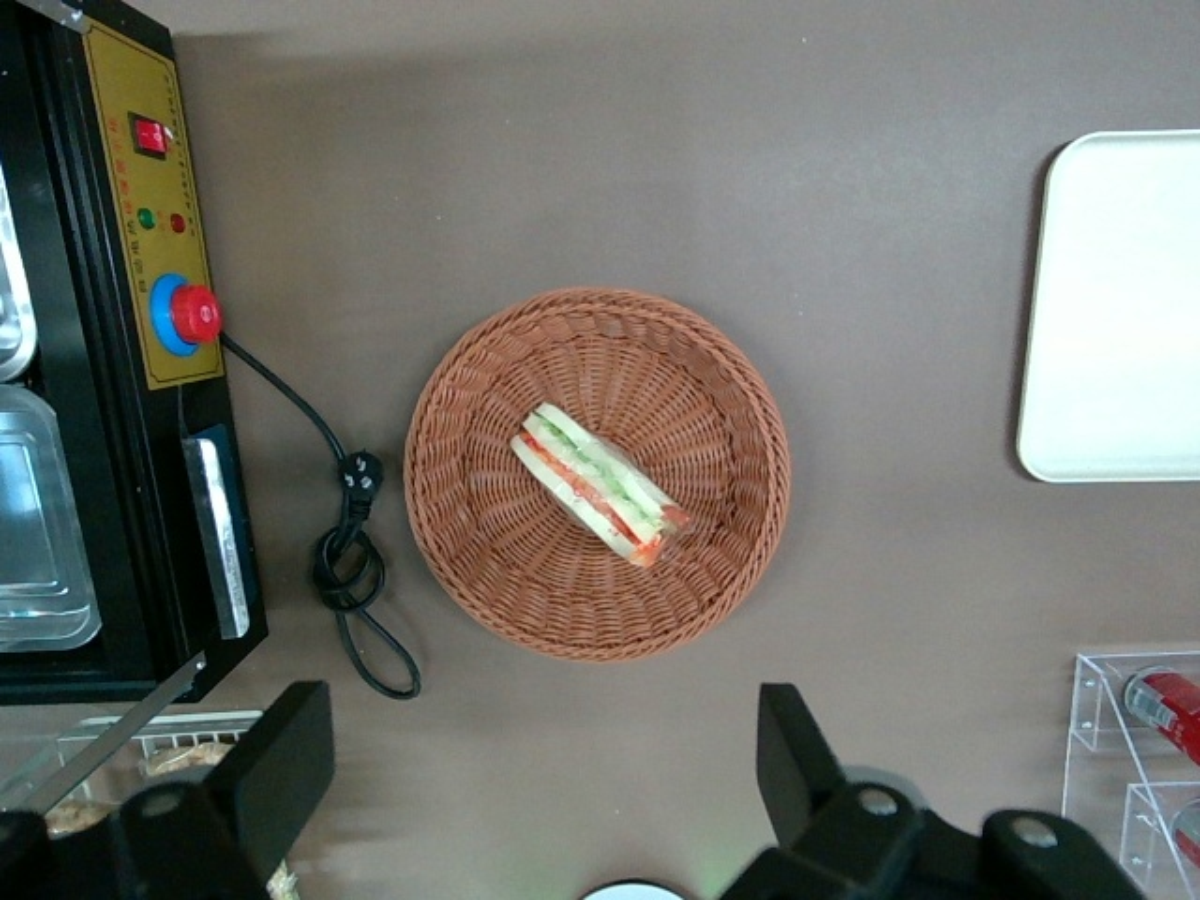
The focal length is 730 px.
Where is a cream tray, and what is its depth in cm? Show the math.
Pixel: (1125, 319)
Edge pixels: (1108, 132), (1108, 480)
Size in pixels = 480 - 132 = 348 px
Physical size ≈ 26.8 cm
Distance = focal length * physical size / size in pixels = 730 * 26.8 / 348 = 56.2 cm
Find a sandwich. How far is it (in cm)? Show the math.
Pixel: (599, 482)
Edge pixels: (570, 510), (622, 454)
Size in pixels = sqrt((622 - 570)^2 + (510 - 454)^2) = 76 px
Physical size ≈ 5.5 cm
Distance = focal length * physical size / size in pixels = 730 * 5.5 / 76 = 52.8 cm
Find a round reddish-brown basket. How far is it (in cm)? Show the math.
Pixel: (469, 544)
Edge pixels: (404, 475), (790, 475)
Size in pixels = 790 - 404 = 386 px
Physical size ≈ 29.3 cm
Distance = focal length * physical size / size in pixels = 730 * 29.3 / 386 = 55.4 cm
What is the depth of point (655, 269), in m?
0.568
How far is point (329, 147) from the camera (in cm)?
55.5
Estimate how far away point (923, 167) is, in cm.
54.5
